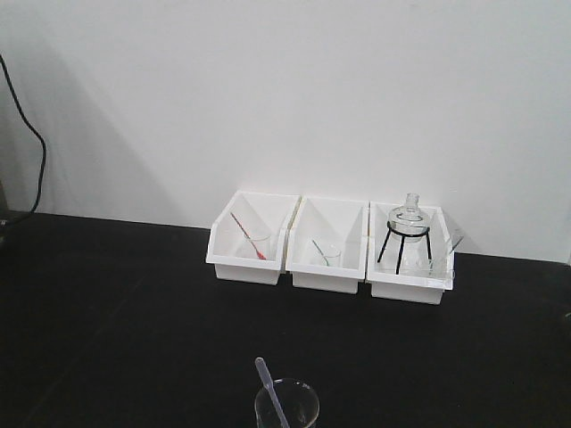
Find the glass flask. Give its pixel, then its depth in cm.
(410, 220), 84.7 cm
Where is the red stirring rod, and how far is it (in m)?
(260, 256), 0.992 m
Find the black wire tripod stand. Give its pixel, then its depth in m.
(399, 258), 0.983 m
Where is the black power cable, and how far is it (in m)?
(42, 167), 1.138 m
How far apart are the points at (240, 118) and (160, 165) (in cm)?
24.0
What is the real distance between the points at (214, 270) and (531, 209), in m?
0.69
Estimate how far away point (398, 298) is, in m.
0.85
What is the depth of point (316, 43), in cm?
90.0
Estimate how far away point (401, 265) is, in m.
0.97
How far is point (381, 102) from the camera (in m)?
0.92
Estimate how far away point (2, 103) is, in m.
1.08
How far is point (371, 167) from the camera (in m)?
0.98
